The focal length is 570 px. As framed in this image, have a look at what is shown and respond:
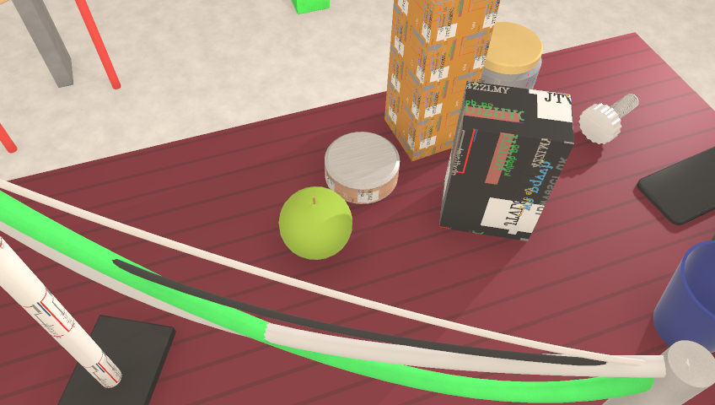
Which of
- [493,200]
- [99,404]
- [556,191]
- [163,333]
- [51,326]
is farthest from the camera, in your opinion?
[556,191]

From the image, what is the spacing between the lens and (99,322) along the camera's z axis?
54.0 cm

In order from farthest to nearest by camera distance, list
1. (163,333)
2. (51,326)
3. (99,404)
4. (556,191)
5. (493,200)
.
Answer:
1. (556,191)
2. (493,200)
3. (163,333)
4. (99,404)
5. (51,326)

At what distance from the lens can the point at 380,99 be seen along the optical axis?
0.746 meters

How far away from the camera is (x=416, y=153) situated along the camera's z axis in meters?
0.676

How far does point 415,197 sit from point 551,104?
19.1cm

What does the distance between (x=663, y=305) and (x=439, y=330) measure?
21.1 cm

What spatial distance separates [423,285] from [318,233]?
0.124 meters

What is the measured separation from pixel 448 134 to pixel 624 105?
22.5 cm

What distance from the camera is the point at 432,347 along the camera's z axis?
0.337 meters

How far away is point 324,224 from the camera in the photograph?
55.2 centimetres

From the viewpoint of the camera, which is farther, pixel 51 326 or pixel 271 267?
pixel 271 267

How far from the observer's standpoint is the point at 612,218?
640 millimetres

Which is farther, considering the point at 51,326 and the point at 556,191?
the point at 556,191

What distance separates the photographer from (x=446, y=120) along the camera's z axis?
64.9 cm

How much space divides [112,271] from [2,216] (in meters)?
0.061

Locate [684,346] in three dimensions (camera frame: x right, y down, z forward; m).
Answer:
(0.176, 0.077, 0.308)

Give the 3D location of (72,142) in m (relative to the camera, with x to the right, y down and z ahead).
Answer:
(-0.890, -0.188, 1.784)

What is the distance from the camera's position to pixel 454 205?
59.1 centimetres

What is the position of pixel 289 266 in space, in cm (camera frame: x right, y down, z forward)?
(-7.1, 6.6, 59.7)

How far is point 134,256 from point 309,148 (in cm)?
23.4

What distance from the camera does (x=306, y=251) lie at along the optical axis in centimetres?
56.3

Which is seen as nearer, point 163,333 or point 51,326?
point 51,326
